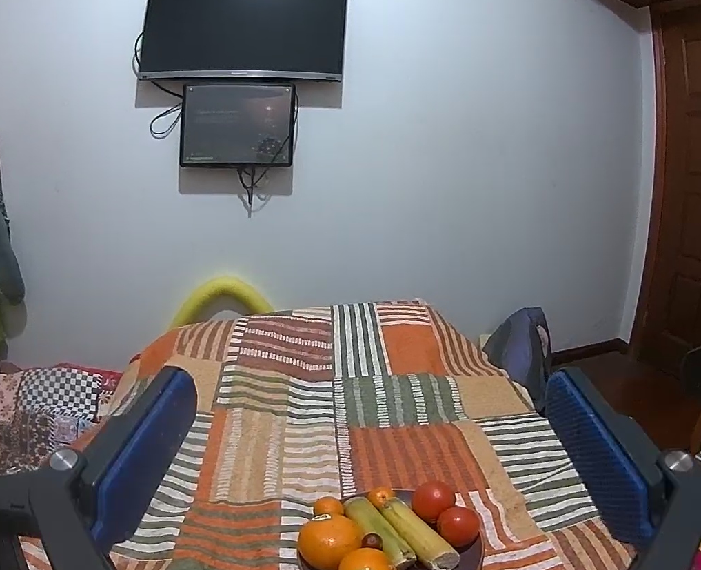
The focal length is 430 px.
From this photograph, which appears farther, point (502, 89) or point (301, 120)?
point (502, 89)

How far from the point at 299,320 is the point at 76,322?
1.126 metres

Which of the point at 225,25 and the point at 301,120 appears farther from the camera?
the point at 301,120

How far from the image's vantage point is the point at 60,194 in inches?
50.84

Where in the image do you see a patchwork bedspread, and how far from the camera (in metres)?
(303, 425), 0.639 metres

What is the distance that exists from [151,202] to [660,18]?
265.7 centimetres

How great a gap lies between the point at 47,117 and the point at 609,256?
8.804 feet

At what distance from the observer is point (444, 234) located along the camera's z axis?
5.541 feet

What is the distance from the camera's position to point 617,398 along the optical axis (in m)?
1.721

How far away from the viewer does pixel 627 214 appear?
192.3 cm

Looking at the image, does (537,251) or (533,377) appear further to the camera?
(537,251)

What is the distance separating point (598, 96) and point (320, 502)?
6.949 feet

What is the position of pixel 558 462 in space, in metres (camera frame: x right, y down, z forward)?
(0.302, 0.269, 0.535)

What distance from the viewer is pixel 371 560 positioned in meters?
0.323

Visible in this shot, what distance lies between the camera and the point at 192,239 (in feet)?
4.811

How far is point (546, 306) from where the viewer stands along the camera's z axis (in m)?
1.928

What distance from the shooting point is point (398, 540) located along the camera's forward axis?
1.230ft

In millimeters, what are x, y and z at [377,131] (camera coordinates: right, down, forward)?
(97, -568, 1508)

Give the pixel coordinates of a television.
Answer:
(245, 25)
